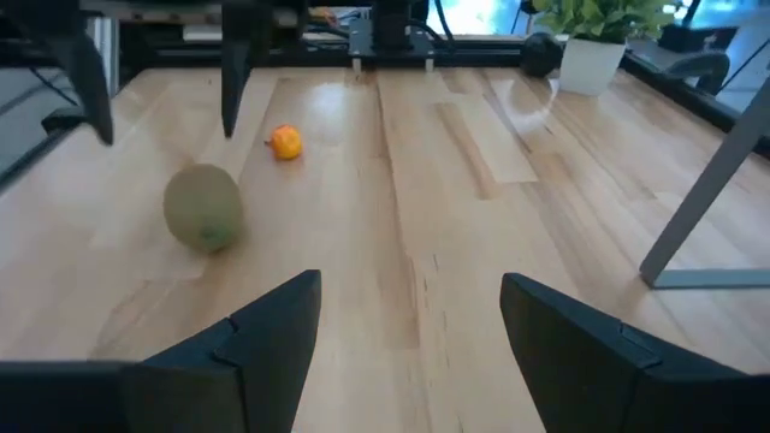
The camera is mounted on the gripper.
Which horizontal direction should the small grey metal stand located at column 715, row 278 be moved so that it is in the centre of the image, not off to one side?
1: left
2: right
1: left
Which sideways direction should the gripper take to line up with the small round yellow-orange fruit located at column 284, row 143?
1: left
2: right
1: left
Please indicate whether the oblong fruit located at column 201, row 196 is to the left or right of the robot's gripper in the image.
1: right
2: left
2: left
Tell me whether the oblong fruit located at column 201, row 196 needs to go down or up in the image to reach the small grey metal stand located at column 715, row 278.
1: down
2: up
1: down
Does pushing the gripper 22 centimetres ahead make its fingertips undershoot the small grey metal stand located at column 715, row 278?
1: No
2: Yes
1: No
